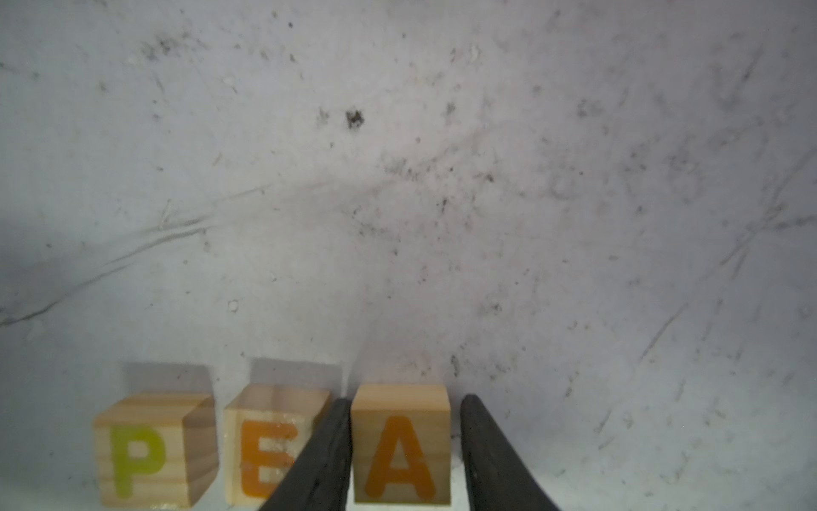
How far left or right of the fingertips is the block at x=401, y=416? Answer in a sentence. Relative to the jaws, the side-to-side position of the block at x=401, y=416 is 0.1cm to the left.
